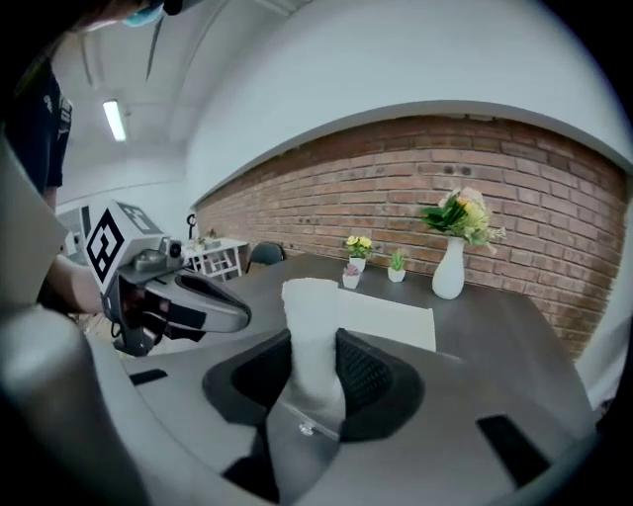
From the camera, how far is point (379, 178)? Tell me briefly.
I'd estimate 590 mm.
Report the depth value at point (314, 121). Tell me briefly.
Somewhere near 554 mm.
depth of point (347, 250)
Tell me briefly.
Maybe 774 mm.
Would you say point (320, 202) or point (336, 349) is farther from the camera? Tell me briefly.
Point (320, 202) lies farther out.
How much more distant from the viewpoint is point (326, 192) than point (409, 279)? Tell me briefly.
by 227 mm
How distant is point (347, 250) from point (320, 202)? Tell me briefly.
It comes to 305 mm.
Based on this photo, what's the distance between point (409, 279) and point (336, 349)? Tell me briefly.
Somewhere around 572 mm.
